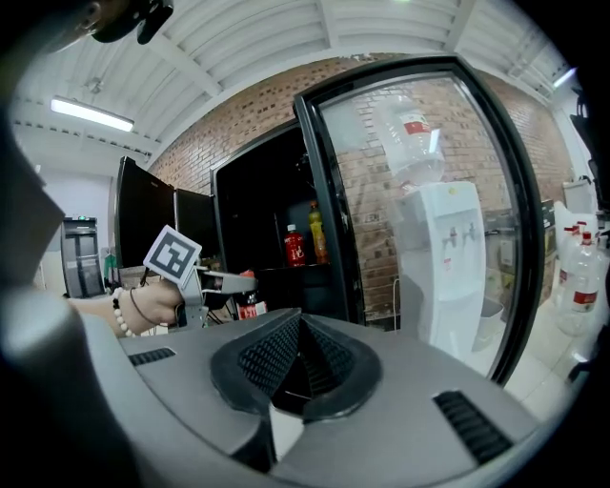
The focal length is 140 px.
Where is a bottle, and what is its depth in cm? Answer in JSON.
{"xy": [315, 213], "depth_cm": 53.3}
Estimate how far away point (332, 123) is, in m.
0.23
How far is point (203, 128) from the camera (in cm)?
128.3
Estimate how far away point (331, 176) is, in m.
0.23
